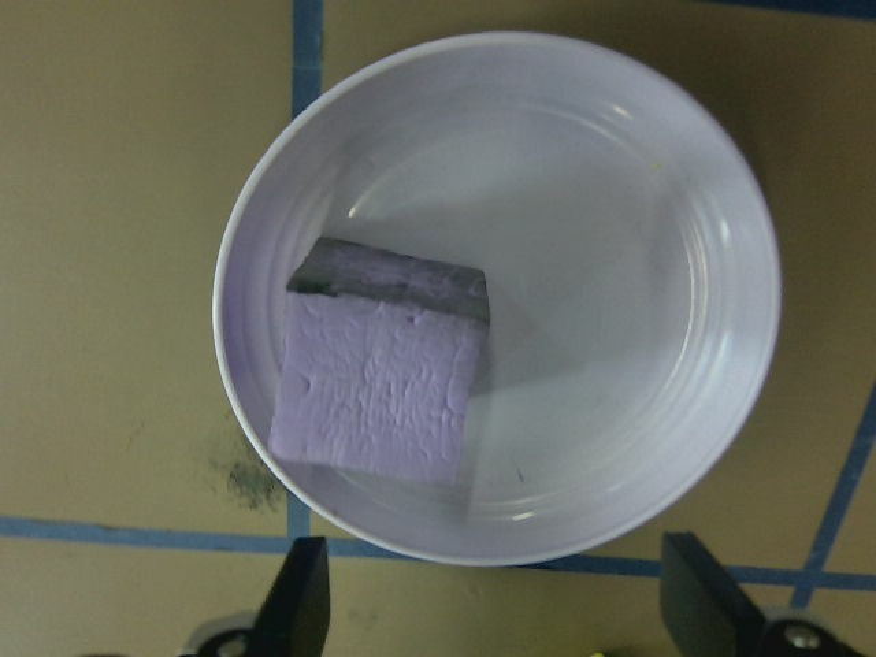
Q: Looking at this photo, what's the depth of the plate at (539, 160) in cm?
A: 22.4
Q: How wide does the plate at (539, 160) measure in cm?
A: 19.6
